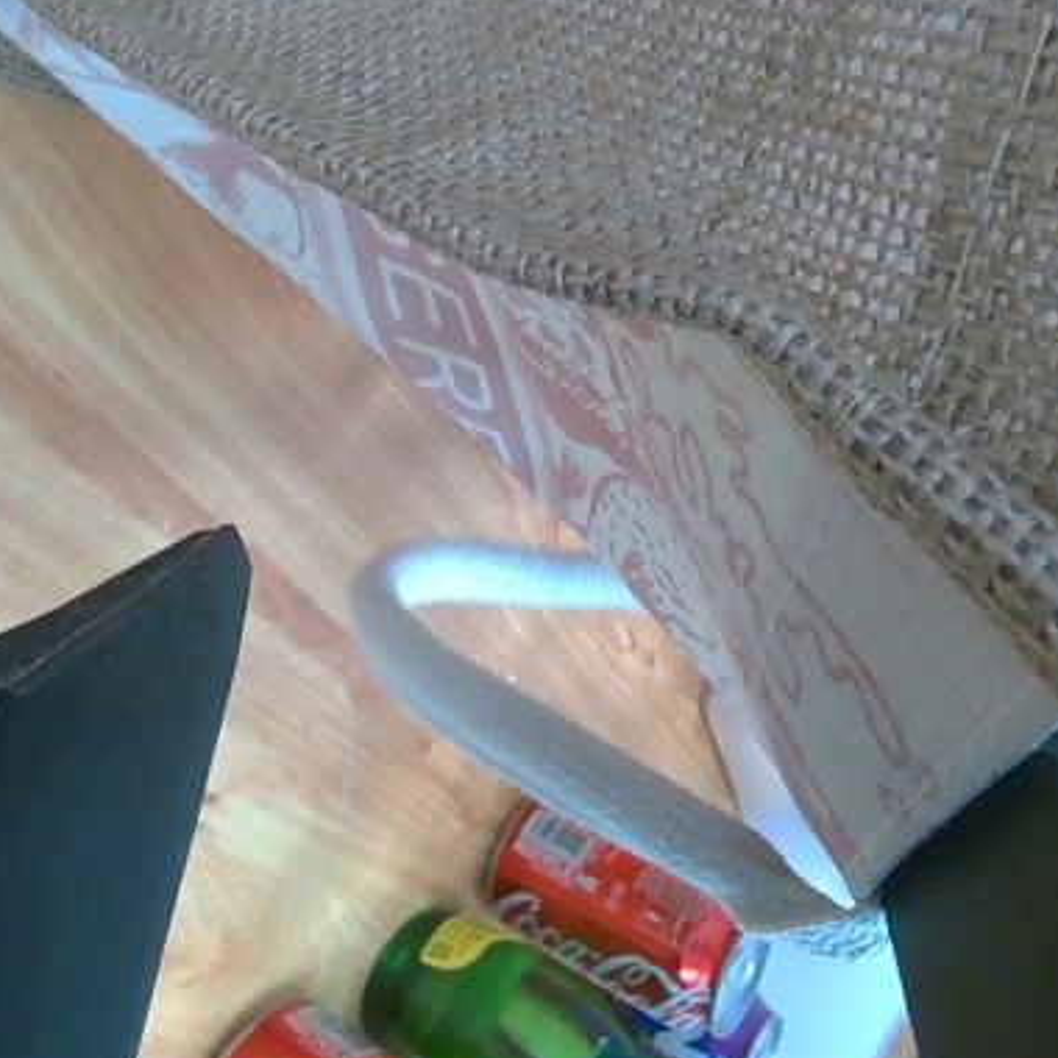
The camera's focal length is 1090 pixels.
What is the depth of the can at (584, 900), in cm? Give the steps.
True span ≈ 11.9 cm
Edges: (496, 847), (749, 999)
Span in the image = √((749 − 496)² + (999 − 847)²) = 295 px
Distance from the camera = focal length × true span / span in the image = 1090 × 11.9 / 295 = 44.0 cm
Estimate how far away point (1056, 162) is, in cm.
7.7
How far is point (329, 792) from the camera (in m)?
0.38
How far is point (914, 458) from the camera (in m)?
0.08
